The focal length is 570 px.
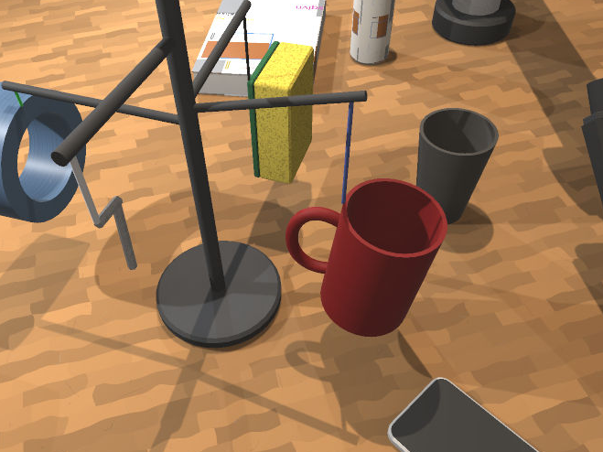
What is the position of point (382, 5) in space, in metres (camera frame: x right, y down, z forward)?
(0.103, -0.279, 0.729)

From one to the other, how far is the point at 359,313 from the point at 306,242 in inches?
6.42

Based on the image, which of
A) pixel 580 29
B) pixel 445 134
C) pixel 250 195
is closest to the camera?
pixel 445 134

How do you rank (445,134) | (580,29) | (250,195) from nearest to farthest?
(445,134) → (250,195) → (580,29)

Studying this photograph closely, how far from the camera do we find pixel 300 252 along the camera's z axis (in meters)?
0.447

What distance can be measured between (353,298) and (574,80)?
1.729 ft

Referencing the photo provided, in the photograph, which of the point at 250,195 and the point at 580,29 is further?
the point at 580,29

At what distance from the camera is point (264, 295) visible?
516 millimetres

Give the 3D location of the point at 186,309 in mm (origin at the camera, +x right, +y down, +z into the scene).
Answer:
(-104, 75, 505)

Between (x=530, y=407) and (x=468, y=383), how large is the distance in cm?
4.8

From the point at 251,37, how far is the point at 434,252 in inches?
20.16

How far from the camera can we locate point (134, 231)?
58.6 centimetres

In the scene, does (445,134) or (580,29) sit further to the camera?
(580,29)

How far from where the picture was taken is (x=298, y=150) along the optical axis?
0.555 m

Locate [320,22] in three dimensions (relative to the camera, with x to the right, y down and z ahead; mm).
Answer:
(27, -288, 810)

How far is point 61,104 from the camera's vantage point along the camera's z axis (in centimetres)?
46.7

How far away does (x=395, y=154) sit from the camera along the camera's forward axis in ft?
2.194

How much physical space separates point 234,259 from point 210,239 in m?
0.084

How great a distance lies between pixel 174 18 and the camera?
322mm

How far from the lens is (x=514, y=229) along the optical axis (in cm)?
59.0

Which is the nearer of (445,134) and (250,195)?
(445,134)

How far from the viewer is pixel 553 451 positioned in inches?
17.31

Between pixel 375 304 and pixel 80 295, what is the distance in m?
0.290
